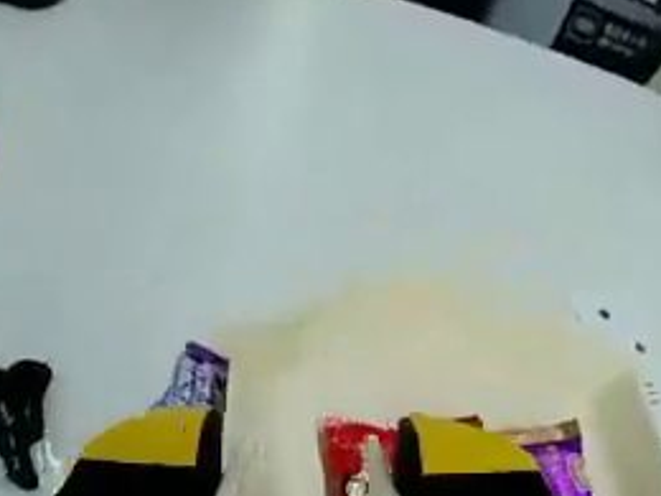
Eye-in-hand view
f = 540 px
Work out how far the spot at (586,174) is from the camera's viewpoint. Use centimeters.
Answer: ~44.2 cm
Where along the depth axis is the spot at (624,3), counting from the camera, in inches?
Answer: ~68.4 in
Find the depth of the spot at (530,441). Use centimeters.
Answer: ~21.1 cm
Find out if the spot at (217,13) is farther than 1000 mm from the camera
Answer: no
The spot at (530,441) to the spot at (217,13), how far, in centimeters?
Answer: ~42.0 cm
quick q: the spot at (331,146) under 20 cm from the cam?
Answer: no
